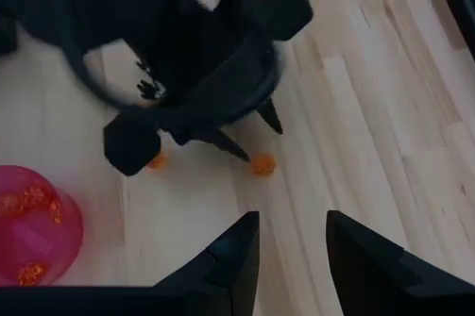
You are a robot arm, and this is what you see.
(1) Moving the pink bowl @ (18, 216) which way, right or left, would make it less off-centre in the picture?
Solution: right
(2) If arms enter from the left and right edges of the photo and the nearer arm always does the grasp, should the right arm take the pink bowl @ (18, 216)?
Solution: no
